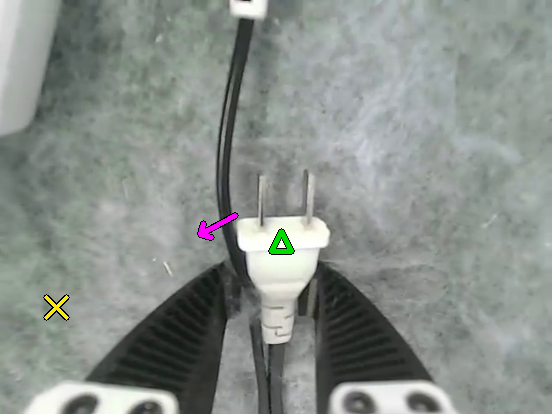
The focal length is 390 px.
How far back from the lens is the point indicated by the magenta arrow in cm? 11.3
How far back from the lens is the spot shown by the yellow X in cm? 11.9
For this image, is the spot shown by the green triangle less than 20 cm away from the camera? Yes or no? yes
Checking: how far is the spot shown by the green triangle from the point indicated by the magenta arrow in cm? 2.8
